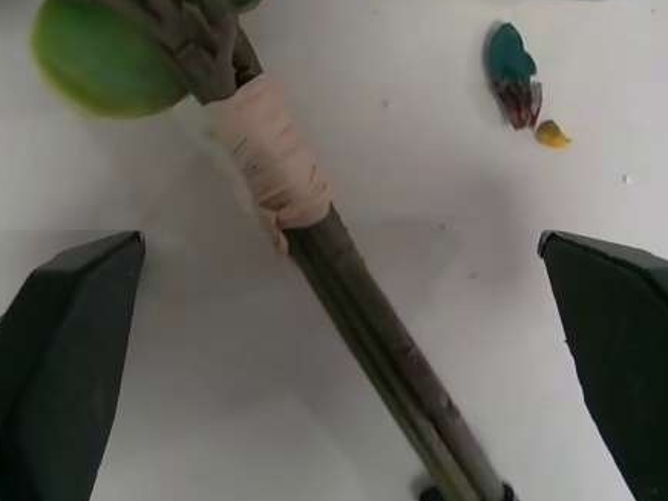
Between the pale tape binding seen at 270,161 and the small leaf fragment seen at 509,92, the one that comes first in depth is the pale tape binding.
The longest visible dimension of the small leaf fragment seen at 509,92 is 24 mm.
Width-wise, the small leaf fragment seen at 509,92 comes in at 11 mm.
